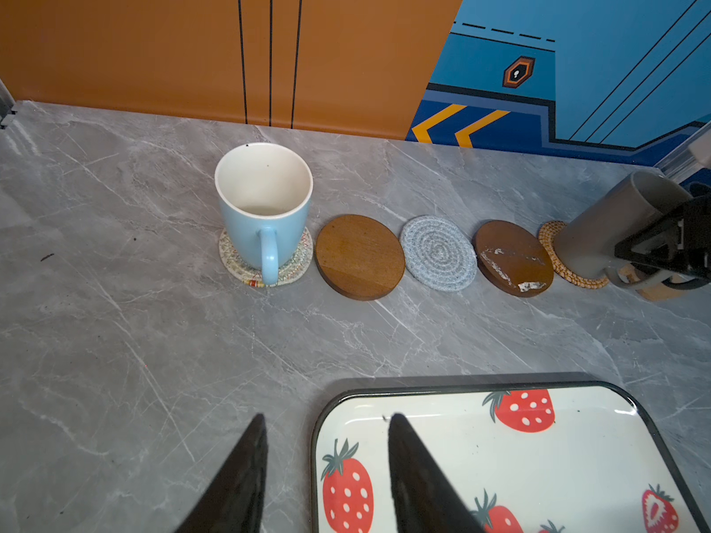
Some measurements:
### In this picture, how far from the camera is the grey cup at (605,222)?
38.6 cm.

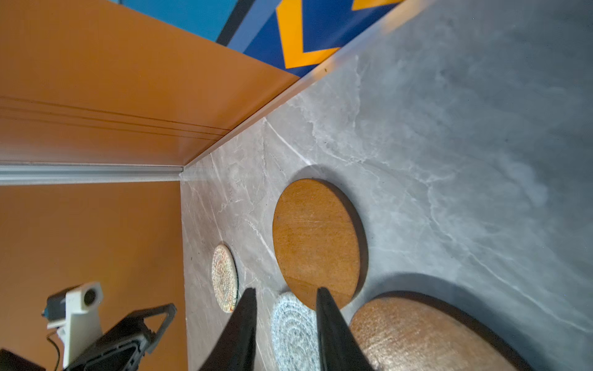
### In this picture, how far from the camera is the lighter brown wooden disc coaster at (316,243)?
18.3 cm.

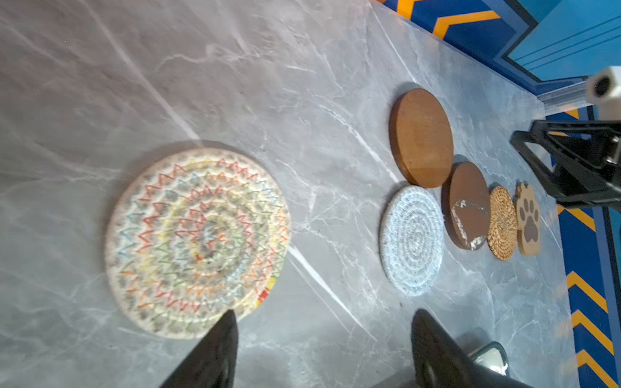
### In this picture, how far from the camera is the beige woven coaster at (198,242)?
16.6 cm.

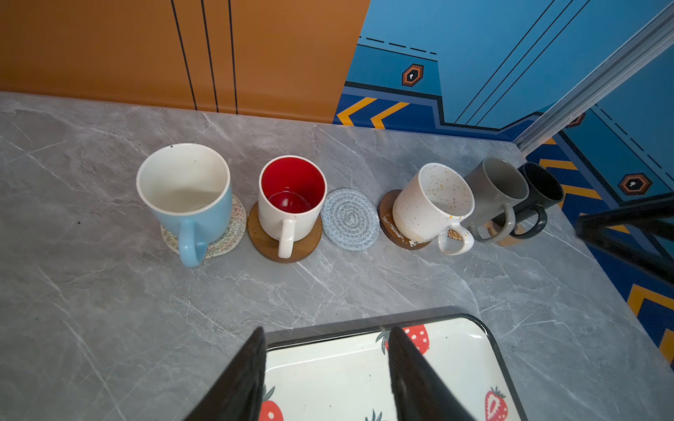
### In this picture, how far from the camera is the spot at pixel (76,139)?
34.4 cm.

